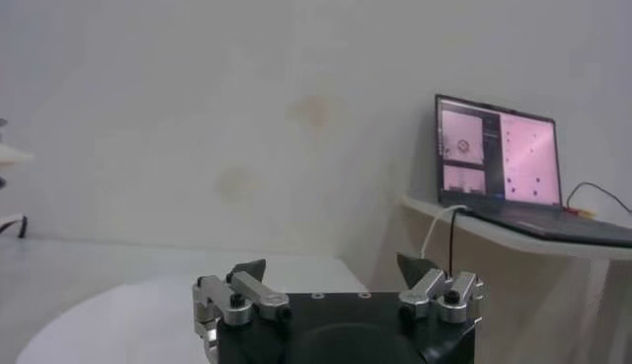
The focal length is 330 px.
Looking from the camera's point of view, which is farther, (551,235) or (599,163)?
(599,163)

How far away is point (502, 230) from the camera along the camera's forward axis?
1.632 feet

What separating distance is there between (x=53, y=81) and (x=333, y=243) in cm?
61.4

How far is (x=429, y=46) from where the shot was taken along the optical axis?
76.0cm

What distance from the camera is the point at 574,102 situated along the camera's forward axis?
0.913 metres

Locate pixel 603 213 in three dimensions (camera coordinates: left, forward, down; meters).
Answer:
(-0.871, 0.995, 0.084)

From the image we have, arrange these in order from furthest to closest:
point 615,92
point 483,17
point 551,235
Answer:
point 615,92
point 483,17
point 551,235

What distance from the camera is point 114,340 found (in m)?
0.340

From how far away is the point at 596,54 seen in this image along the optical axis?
3.008ft

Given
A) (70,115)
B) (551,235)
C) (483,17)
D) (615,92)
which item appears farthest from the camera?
(615,92)

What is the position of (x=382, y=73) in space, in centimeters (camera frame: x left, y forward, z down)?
(-14.2, 73.5, -25.1)

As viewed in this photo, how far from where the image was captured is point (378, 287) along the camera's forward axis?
0.795 m

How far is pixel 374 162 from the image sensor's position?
75.7 cm

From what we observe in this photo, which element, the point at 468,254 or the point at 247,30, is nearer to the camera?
the point at 247,30

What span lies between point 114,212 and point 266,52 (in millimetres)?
424

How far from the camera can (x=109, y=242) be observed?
2.023 feet

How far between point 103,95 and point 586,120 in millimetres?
1208

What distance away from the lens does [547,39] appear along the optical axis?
2.827ft

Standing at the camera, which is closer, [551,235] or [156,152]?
[551,235]

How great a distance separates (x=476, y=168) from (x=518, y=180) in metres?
0.124

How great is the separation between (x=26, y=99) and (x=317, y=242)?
1.966 feet

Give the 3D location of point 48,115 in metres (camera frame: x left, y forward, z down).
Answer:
(0.475, 0.569, -0.123)

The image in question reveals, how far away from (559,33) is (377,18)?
21.32 inches
